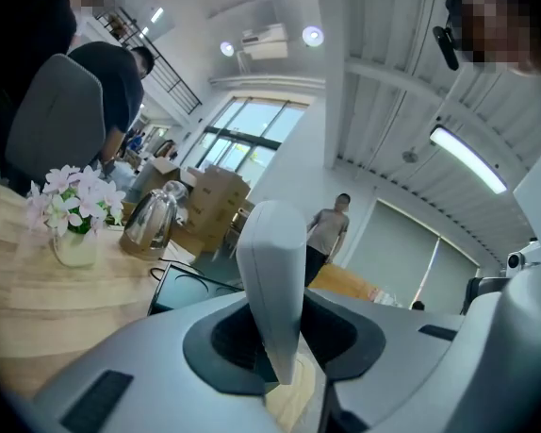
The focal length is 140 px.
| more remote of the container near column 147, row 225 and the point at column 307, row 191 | point at column 307, row 191 |
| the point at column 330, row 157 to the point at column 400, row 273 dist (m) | 2.58 |
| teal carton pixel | no teal carton in this image |
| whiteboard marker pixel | no whiteboard marker visible |
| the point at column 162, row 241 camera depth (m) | 0.38 |
